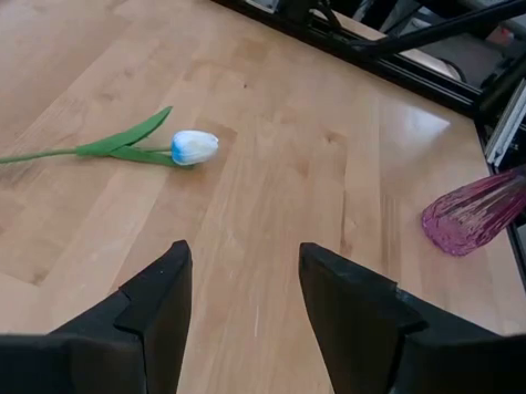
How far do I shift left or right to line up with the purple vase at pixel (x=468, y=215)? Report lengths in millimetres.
right: 263 mm
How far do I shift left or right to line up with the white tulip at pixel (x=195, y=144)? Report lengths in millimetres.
left: 27 mm
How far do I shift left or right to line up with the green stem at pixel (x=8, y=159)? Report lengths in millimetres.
left: 190 mm
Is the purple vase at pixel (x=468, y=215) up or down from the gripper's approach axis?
down
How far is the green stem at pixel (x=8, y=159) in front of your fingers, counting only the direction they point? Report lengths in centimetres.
21.1 cm
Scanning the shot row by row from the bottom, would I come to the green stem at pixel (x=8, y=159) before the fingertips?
no
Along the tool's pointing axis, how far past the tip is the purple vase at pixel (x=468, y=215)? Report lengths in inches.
10.1 in
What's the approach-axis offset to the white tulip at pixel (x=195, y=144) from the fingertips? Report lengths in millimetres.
248 mm
